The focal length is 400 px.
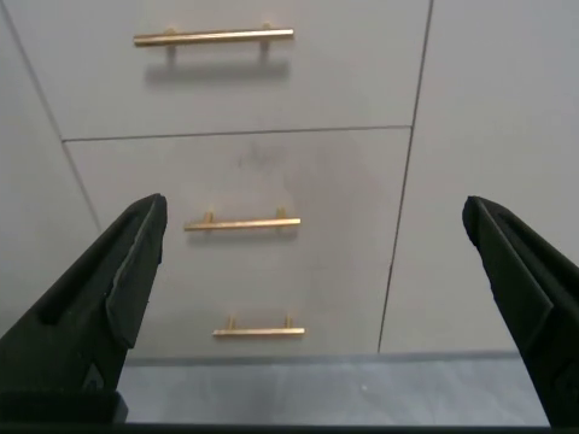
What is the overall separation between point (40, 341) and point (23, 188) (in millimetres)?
518

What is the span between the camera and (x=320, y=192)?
1.612 feet

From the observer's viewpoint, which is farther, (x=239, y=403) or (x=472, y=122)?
(x=239, y=403)

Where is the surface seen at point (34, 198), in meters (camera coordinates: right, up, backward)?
(-0.331, 0.024, -0.506)

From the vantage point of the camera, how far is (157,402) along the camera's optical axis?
2.545 ft

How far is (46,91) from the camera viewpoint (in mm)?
413

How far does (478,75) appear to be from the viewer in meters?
0.40

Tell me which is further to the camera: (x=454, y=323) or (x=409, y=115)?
(x=454, y=323)

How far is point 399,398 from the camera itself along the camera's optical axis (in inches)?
28.58

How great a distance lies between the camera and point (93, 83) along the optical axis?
1.334 ft

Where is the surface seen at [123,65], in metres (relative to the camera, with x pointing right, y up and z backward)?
(-0.167, 0.153, -0.394)

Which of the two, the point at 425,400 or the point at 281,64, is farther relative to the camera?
the point at 425,400

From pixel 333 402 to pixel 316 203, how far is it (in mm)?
435

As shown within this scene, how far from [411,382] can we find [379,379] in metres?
0.06

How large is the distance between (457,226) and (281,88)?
29.8 centimetres

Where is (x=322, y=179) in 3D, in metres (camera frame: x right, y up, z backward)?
(0.040, 0.046, -0.478)

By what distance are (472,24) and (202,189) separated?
1.116ft

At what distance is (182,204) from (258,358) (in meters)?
0.43

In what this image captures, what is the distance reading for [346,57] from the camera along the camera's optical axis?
1.269ft

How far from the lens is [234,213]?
514 mm

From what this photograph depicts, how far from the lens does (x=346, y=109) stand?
1.384 feet
